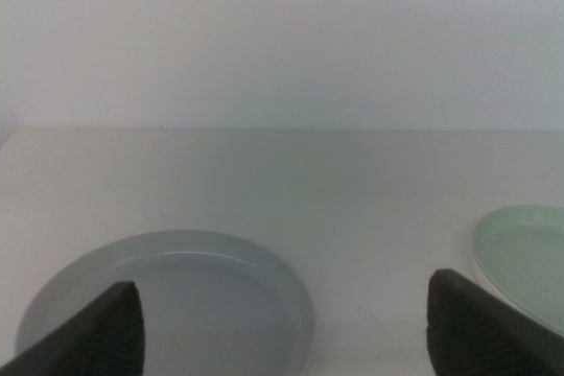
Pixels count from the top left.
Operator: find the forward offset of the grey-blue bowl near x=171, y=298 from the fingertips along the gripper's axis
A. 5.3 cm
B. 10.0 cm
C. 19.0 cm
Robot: C. 19.0 cm
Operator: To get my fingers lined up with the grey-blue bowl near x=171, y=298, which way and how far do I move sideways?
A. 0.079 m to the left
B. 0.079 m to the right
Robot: A. 0.079 m to the left
